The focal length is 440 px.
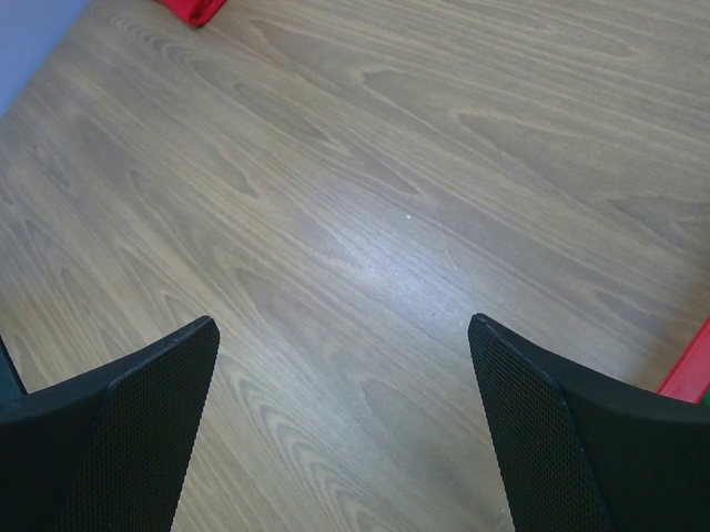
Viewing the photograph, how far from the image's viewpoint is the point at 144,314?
422 millimetres

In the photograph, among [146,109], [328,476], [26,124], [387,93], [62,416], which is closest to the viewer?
[62,416]

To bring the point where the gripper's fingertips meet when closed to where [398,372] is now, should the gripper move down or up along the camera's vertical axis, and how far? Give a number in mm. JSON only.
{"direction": "down", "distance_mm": 54}

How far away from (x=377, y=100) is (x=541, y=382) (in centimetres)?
34.6

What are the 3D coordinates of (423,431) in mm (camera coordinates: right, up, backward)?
(44, -109, -290)

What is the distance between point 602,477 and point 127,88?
0.647 metres

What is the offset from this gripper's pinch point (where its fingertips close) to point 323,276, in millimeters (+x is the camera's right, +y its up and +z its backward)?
(-22, 13, -207)

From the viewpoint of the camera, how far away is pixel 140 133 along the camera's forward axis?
1.684 ft

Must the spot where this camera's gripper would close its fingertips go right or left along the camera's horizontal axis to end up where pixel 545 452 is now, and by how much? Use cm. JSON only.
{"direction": "right", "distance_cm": 4.5}

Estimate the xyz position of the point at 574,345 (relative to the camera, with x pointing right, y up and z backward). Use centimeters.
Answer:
(13.5, -4.8, -27.0)

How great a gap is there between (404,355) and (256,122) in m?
0.282

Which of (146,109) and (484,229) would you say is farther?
(146,109)

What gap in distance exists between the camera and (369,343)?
323 mm

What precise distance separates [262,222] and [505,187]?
0.212 meters

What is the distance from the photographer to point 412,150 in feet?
1.177

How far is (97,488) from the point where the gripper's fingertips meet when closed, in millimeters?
83

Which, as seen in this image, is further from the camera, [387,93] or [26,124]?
[26,124]

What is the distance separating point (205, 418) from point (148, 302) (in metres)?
0.138

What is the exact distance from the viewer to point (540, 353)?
107 millimetres

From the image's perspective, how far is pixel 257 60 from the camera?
1.537ft

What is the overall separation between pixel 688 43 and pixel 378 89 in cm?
22.9

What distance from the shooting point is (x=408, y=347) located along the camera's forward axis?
0.311m

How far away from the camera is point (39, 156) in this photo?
0.590 m

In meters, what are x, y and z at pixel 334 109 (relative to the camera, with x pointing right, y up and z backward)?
(-0.022, 0.149, -0.405)

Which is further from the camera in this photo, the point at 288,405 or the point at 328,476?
the point at 288,405

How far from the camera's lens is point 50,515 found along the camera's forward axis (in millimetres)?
71

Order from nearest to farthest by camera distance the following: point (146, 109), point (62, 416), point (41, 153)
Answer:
point (62, 416), point (146, 109), point (41, 153)
